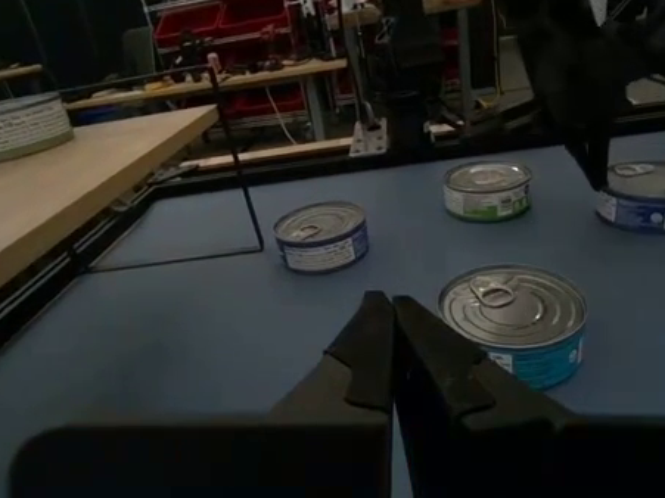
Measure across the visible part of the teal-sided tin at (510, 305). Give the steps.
True size: about 8.7 cm
Opposite edges: (466, 272), (582, 359)
Size in the image = sqrt((582 - 466)^2 + (359 - 272)^2) = 145 px
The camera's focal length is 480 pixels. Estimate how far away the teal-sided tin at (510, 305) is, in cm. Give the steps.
Depth = focal length * true size / size in the image = 480 * 8.7 / 145 = 28.8 cm
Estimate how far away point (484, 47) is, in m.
3.23
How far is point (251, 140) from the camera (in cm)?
354.3
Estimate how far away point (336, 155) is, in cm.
68.8
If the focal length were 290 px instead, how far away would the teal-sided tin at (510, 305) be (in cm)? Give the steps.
Depth = focal length * true size / size in the image = 290 * 8.7 / 145 = 17.4 cm
